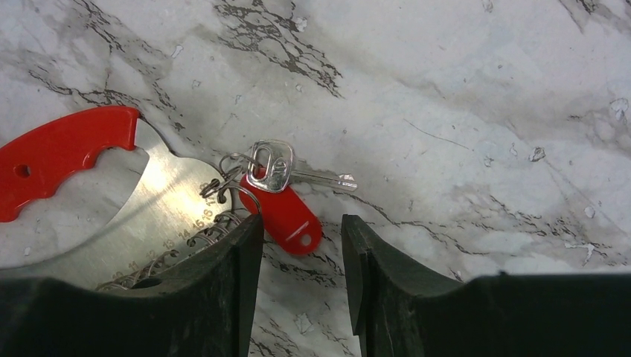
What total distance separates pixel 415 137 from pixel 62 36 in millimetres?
172

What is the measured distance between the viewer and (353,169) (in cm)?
15.7

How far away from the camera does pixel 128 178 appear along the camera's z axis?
15.6cm

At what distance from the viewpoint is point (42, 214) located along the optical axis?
0.16 m

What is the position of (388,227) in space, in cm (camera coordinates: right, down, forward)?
(3.5, 2.3, 16.1)

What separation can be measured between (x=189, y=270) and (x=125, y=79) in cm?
11.3

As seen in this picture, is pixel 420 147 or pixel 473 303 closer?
pixel 473 303

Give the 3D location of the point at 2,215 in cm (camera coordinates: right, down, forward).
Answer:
(-15.2, 1.7, 15.4)

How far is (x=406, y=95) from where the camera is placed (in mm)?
154

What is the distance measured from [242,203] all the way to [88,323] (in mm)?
117

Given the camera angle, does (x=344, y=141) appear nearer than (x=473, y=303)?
No

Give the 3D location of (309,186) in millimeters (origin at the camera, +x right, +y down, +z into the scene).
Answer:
(-4, 3, 158)

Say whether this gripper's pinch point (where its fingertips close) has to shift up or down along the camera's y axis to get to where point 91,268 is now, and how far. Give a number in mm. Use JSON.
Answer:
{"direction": "down", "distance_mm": 26}

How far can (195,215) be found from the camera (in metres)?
0.16

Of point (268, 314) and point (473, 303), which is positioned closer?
point (473, 303)

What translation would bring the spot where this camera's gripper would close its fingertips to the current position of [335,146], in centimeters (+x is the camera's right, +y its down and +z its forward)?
(1.6, -3.5, 0.7)

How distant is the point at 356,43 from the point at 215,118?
0.247ft

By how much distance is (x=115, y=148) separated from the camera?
15.4cm

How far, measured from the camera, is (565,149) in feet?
0.52

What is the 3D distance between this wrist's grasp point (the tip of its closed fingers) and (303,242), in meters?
0.02

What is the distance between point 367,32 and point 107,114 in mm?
128

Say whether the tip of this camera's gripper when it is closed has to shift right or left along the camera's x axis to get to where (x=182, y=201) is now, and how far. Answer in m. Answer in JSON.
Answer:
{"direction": "left", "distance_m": 0.059}

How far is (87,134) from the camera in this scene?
15.1 centimetres

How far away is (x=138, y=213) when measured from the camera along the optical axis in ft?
0.52
